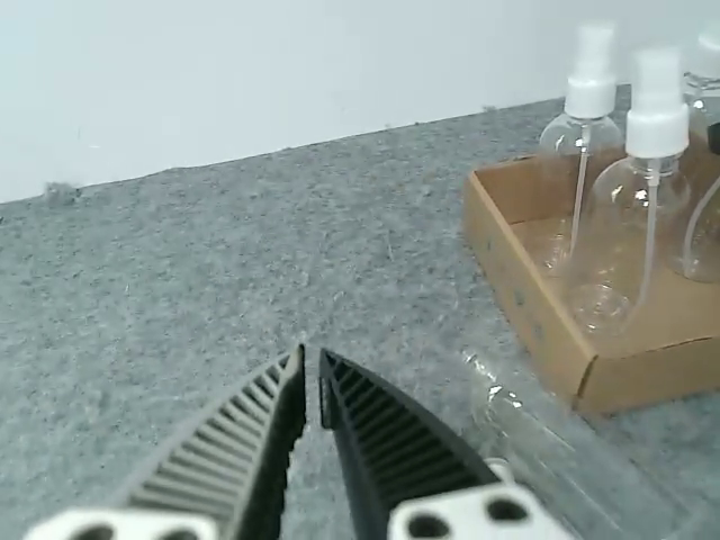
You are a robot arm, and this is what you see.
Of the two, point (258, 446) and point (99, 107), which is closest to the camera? point (258, 446)
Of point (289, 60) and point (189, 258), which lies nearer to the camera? point (189, 258)
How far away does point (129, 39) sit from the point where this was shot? approximately 43.7 cm
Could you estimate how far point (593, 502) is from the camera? approximately 23.5 cm
